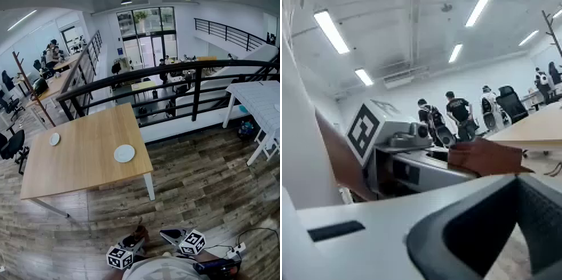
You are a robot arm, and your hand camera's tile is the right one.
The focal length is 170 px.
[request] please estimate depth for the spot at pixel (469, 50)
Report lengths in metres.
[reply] Around 5.273 metres.
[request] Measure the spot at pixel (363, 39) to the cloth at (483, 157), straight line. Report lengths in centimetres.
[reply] Around 465.9 centimetres, point to point.
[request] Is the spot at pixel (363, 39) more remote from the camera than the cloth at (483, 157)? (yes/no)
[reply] Yes.
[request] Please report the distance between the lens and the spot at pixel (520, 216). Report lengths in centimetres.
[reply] Depth: 9.8 centimetres.
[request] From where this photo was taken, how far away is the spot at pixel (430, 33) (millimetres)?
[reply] Approximately 4392 millimetres.
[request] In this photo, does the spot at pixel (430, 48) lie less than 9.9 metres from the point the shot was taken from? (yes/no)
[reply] Yes.
